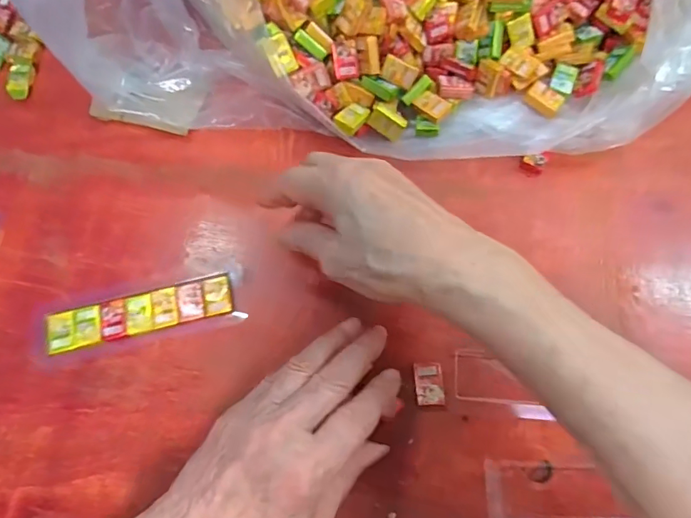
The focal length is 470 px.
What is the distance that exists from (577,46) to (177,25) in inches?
11.65

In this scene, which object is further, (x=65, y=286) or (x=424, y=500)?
(x=65, y=286)

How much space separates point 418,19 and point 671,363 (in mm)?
287

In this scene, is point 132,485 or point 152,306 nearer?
point 132,485

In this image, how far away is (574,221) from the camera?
33.3 cm

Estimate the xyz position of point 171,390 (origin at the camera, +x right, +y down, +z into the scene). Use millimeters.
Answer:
(-110, 83, 299)

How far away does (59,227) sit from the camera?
345 millimetres

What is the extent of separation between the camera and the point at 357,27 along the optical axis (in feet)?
1.086

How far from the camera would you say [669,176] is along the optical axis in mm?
342

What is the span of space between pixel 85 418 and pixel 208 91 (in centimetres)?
24.7

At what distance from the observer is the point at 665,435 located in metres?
0.176

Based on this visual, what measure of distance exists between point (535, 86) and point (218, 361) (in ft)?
0.974

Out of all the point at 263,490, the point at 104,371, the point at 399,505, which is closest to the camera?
the point at 263,490

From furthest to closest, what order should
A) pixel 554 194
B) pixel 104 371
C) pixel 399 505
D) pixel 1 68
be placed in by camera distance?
1. pixel 1 68
2. pixel 554 194
3. pixel 104 371
4. pixel 399 505

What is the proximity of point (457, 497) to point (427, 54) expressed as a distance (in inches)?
12.11

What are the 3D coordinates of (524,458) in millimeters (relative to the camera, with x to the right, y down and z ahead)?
(107, 120, 283)

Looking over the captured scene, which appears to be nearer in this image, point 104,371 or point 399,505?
point 399,505

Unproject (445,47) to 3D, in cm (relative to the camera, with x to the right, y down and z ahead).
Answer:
(7.6, -16.0, 35.8)

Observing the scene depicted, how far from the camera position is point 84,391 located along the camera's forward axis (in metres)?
0.298

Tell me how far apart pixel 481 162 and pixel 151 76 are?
25.2 cm

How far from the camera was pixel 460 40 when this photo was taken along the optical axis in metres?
0.356

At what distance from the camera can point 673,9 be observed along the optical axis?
0.303m

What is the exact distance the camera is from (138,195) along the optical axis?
13.78 inches
